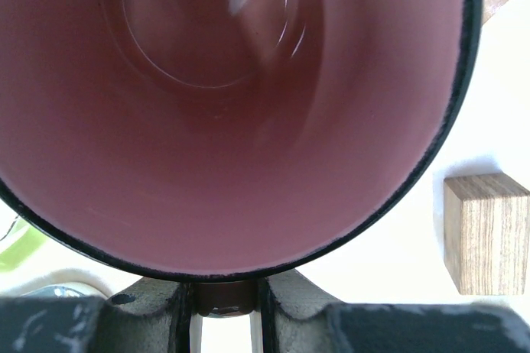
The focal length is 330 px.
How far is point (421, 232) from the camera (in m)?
0.204
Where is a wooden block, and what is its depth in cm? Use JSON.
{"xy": [488, 202], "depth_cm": 15.9}
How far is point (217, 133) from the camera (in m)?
0.124
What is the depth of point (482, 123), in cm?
17.3
